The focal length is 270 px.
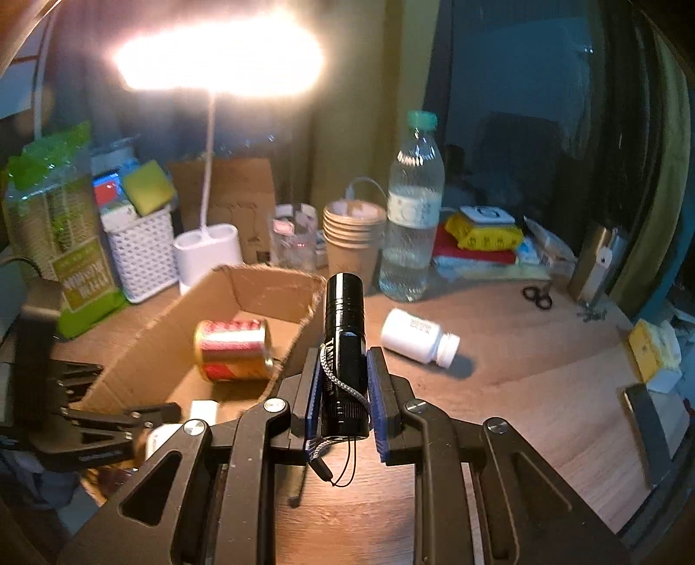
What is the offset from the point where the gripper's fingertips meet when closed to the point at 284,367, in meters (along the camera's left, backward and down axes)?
(0.041, -0.042, 0.020)

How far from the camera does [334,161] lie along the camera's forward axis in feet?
1.365

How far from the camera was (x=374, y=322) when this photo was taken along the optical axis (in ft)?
1.028

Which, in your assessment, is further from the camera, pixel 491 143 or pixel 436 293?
pixel 491 143

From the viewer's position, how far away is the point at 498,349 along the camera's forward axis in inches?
10.89

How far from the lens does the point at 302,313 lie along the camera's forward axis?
0.285 metres

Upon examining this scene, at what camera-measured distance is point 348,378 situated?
104 millimetres

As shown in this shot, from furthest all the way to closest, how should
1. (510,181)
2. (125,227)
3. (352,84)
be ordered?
(510,181), (352,84), (125,227)

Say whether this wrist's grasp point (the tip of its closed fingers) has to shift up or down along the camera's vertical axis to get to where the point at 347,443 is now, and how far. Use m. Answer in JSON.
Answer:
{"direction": "down", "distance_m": 0.092}

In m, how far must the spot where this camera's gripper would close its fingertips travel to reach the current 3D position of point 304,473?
0.117

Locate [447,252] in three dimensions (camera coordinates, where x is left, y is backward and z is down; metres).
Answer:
(-0.169, -0.415, -0.051)

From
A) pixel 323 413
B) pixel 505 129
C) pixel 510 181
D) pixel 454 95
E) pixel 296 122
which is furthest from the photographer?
pixel 510 181

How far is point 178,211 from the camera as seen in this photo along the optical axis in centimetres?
34.2

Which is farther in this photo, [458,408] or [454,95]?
[454,95]

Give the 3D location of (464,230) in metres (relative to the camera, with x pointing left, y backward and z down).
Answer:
(-0.199, -0.404, -0.087)

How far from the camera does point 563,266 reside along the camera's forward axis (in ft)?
1.340

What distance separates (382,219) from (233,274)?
177 mm

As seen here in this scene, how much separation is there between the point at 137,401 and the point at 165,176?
27.7cm

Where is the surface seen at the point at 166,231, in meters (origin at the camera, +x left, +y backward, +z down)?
(0.241, -0.300, -0.071)

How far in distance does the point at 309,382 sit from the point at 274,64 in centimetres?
21.5

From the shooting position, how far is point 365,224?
0.281 m

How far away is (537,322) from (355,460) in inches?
12.44

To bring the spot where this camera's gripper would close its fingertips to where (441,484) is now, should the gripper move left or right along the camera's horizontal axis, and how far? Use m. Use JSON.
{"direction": "right", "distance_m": 0.021}

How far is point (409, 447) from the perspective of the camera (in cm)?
6.4

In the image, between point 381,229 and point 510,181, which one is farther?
point 510,181

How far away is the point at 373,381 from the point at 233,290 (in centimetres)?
24.5

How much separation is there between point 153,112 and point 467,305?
0.622 m
